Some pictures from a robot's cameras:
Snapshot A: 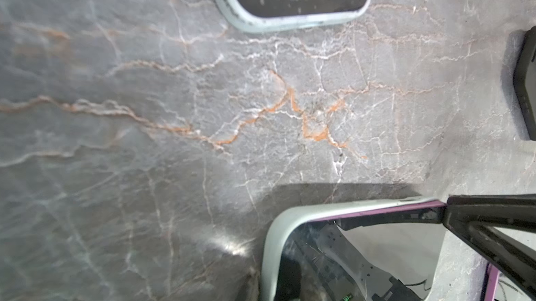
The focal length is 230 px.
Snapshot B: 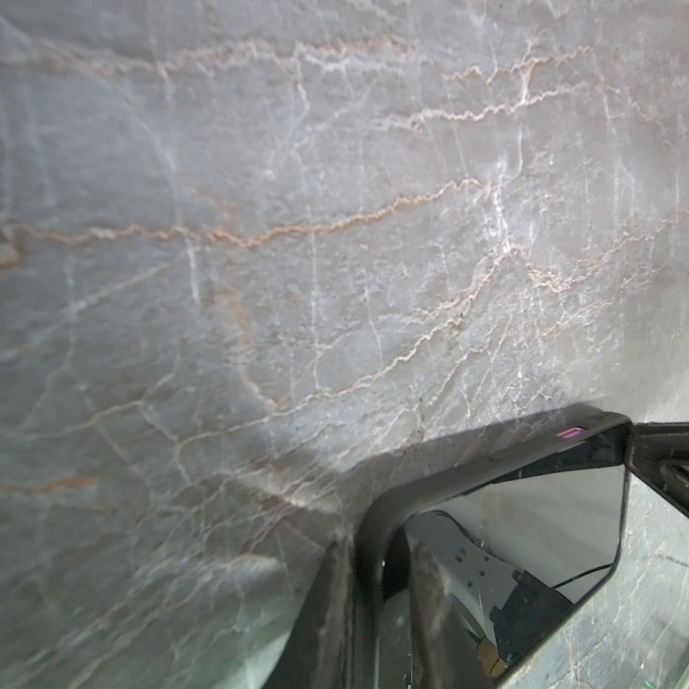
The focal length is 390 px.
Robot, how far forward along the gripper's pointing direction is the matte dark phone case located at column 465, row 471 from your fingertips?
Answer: ~3 cm
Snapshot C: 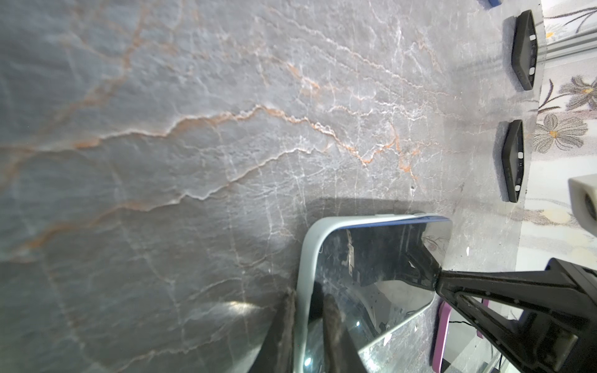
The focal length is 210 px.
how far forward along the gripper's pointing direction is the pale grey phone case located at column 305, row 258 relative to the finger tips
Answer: ~1 cm
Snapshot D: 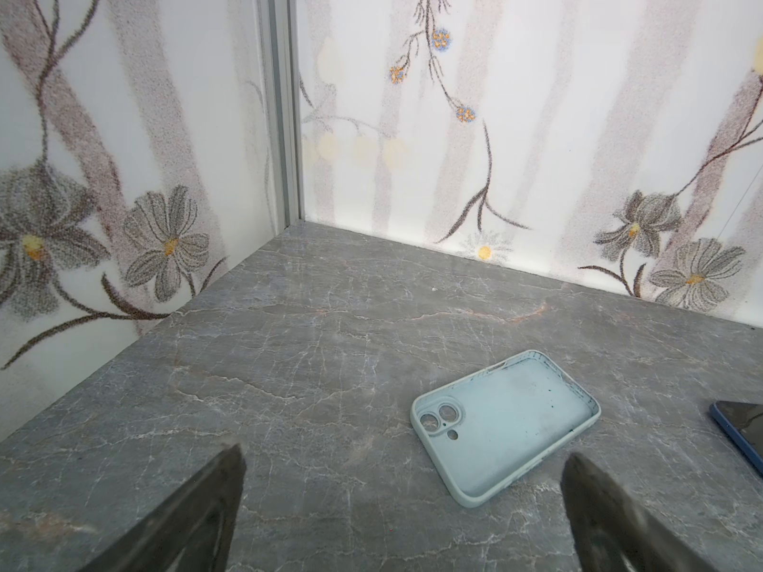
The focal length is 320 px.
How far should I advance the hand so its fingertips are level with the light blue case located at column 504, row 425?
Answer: ~11 cm
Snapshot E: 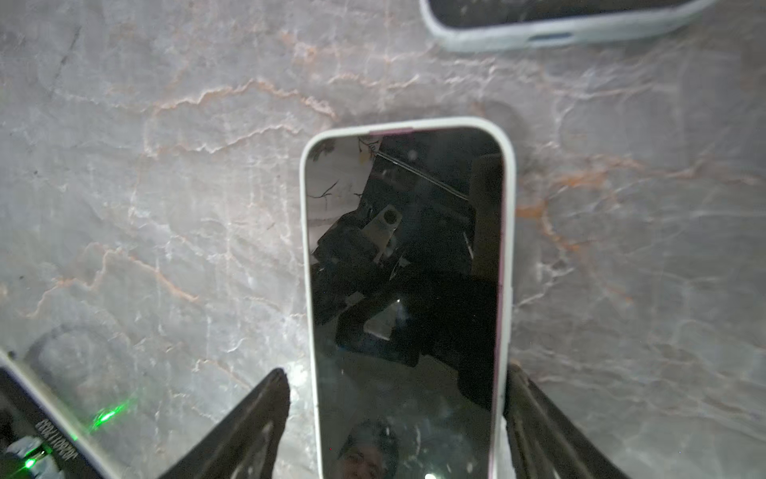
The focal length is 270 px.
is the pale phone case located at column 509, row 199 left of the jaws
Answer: no
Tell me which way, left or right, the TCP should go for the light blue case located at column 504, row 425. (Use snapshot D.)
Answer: right
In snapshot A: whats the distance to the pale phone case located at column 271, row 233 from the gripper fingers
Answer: ~2 cm
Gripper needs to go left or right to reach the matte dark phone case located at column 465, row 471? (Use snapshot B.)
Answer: right
